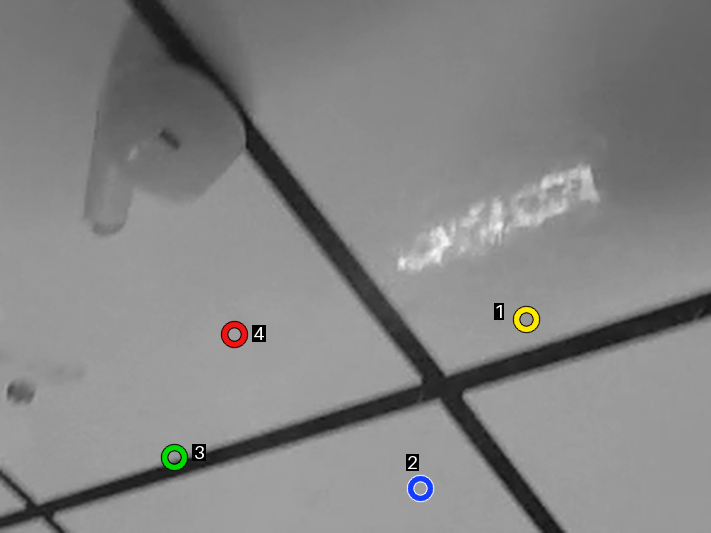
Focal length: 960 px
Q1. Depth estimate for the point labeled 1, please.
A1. Approximately 12.6 centimeters.

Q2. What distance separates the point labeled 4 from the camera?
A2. Approximately 14.3 centimeters.

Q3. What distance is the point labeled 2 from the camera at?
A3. Approximately 15.3 centimeters.

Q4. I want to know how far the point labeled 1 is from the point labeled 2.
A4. Approximately 4.1 centimeters.

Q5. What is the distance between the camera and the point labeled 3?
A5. Approximately 16.6 centimeters.

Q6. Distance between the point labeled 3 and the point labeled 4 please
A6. Approximately 3.5 centimeters.

